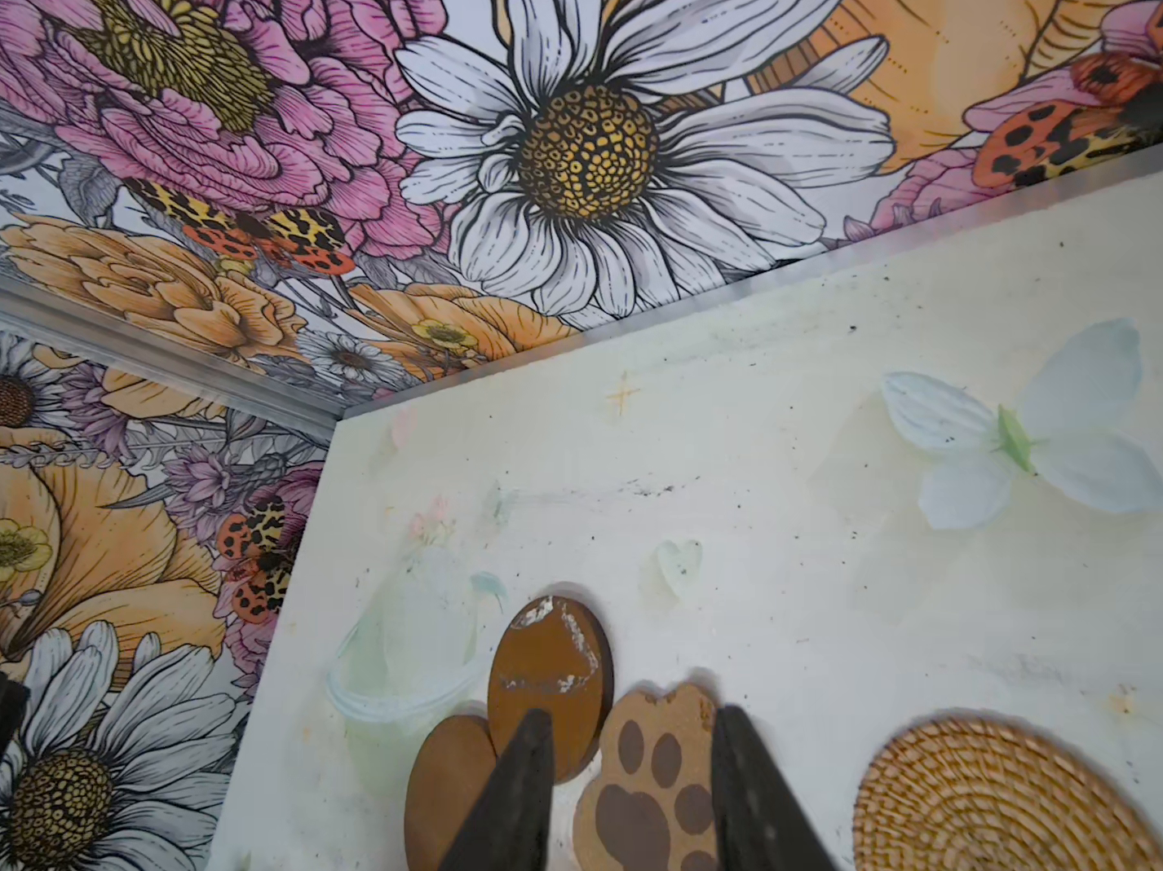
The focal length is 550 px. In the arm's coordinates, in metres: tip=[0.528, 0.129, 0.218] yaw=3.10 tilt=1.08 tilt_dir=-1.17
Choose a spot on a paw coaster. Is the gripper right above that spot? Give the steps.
Paw coaster: pixel (659, 786)
Where the gripper would land: (926, 718)
Error right in the image ≈ -0.139 m
Error up in the image ≈ -0.033 m
Image right, in the arm's axes = (cos(yaw), sin(yaw)) = (cos(3.10), sin(3.10)) = (-0.999, 0.042)
Image up, in the arm's axes = (-sin(yaw), cos(yaw)) = (-0.042, -0.999)
Move = error right × image right + error up × image up = -0.139 × (-0.999, 0.042) + (-0.033) × (-0.042, -0.999) = (0.140, 0.027) m
Goal = tip + move = (0.528, 0.129) + (0.140, 0.027) = (0.668, 0.156) m
Distance to move = √(0.140² + 0.027²) = 0.143 m
Lined up (within 0.02 m)? 0.143 ≥ 0.02, so no
